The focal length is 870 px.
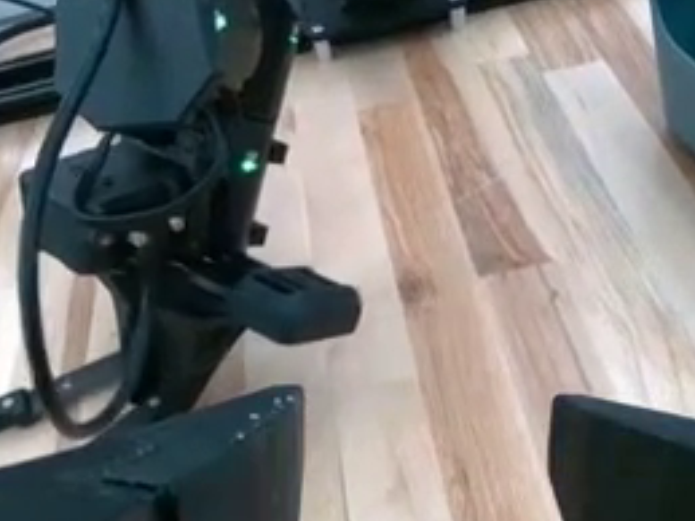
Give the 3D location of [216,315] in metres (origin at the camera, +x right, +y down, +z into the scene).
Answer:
(-0.057, 0.024, 0.380)

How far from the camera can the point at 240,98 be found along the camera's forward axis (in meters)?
0.379

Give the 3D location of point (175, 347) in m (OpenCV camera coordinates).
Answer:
(-0.080, 0.041, 0.408)

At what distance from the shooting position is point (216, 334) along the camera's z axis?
40.8cm

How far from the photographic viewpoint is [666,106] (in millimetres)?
507

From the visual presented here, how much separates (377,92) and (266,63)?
25.1cm

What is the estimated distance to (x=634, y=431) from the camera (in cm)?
8.7

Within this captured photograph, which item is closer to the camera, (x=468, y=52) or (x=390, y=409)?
(x=390, y=409)

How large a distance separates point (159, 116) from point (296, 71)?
37.1 centimetres

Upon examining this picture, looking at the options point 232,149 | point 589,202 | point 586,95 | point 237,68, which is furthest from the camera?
point 586,95

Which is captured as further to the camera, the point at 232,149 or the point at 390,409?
the point at 390,409

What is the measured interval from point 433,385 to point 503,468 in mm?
59

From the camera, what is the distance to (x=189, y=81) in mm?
313

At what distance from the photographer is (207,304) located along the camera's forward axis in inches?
14.90

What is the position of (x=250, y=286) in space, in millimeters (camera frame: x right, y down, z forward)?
(-41, 11, 370)

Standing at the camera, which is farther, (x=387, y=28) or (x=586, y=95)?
(x=387, y=28)

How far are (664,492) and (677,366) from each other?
1.141 ft

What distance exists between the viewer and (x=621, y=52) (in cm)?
60.8

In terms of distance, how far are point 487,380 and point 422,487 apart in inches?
2.62

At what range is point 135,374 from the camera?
423mm

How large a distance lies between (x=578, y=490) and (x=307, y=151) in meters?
0.504

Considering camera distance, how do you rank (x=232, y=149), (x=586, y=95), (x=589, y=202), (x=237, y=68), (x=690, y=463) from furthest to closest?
(x=586, y=95)
(x=589, y=202)
(x=232, y=149)
(x=237, y=68)
(x=690, y=463)

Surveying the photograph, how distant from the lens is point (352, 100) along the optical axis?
63.1cm
